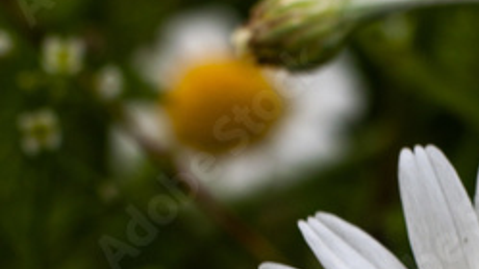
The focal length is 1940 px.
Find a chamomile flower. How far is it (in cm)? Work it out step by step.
Pixel: (239, 108)
Edges: (141, 75), (345, 137)
Size in pixels = sqrt((345 - 141)**2 + (137 - 75)**2) = 213 px
Actual size ~ 2.7 cm
Distance from the camera = focal length * actual size / size in pixels = 1940 * 2.7 / 213 = 24.6 cm
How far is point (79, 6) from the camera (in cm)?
24.3
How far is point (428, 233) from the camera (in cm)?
13.5
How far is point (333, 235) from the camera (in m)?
0.135
